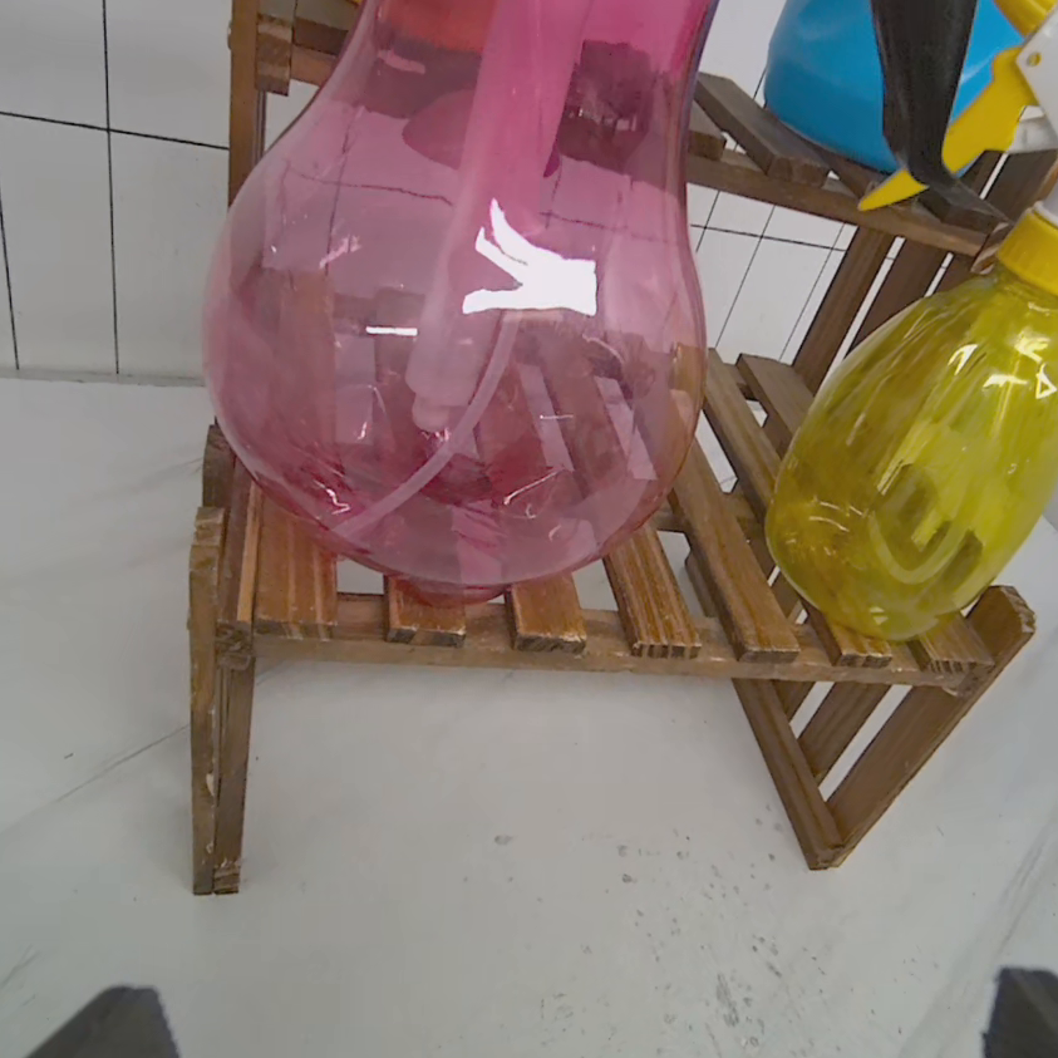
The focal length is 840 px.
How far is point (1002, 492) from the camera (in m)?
0.273
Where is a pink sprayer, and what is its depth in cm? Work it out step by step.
Position in the image: (456, 299)
Edges: (254, 170), (684, 193)
Apparent size = sqrt((684 - 254)^2 + (193 - 170)^2) = 431 px
Real size: about 10.7 cm
Distance = focal length * real size / apparent size = 840 * 10.7 / 431 = 20.9 cm
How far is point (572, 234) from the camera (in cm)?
20.2
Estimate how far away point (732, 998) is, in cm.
35.9
